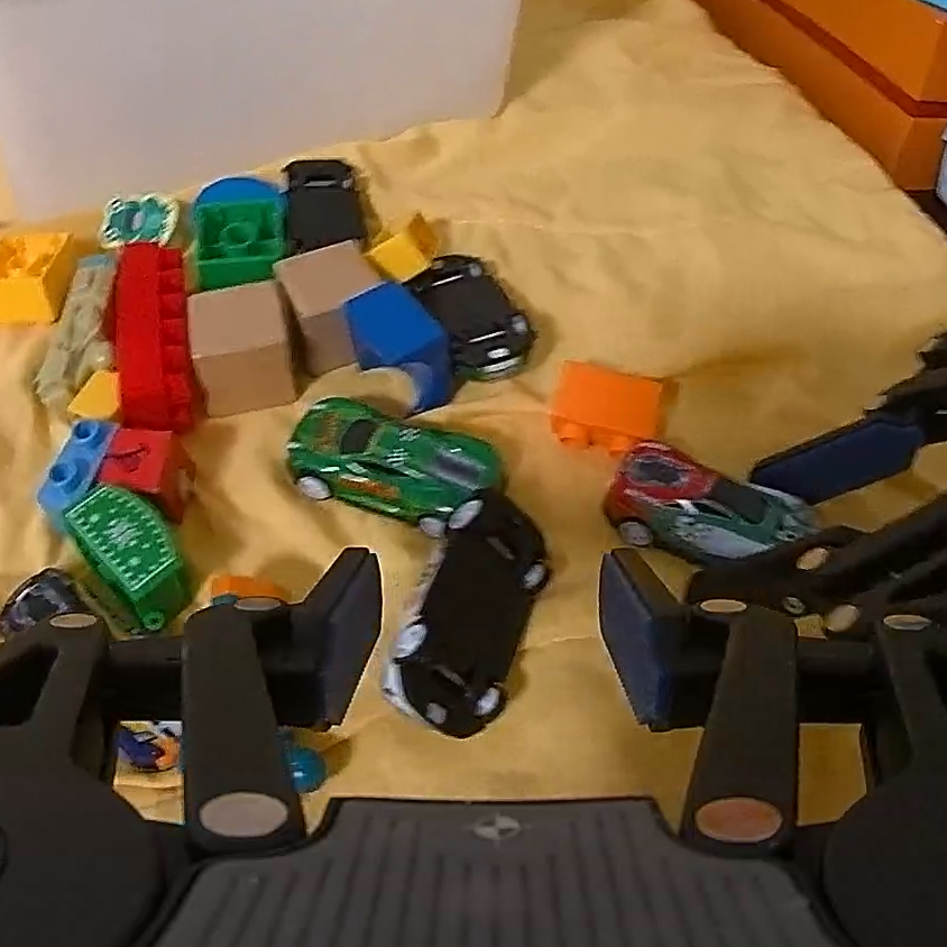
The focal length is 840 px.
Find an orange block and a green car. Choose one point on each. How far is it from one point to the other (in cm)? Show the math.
Orange block: pixel (608, 407), depth ≈ 24.8 cm
Green car: pixel (392, 463), depth ≈ 22.8 cm
Gap across the image ≈ 6.4 cm
Depth gap = 24.8 − 22.8 = 2.0 cm
Straight-line distance = √(gap across the image² + depth gap²) = √(6.4² + 2.0²) = 6.7 cm
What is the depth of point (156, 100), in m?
0.297
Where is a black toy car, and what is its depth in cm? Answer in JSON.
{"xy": [474, 626], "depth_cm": 18.9}
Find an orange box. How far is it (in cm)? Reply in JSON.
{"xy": [861, 54], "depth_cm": 38.9}
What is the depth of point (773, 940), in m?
0.046
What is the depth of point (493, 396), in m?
0.264
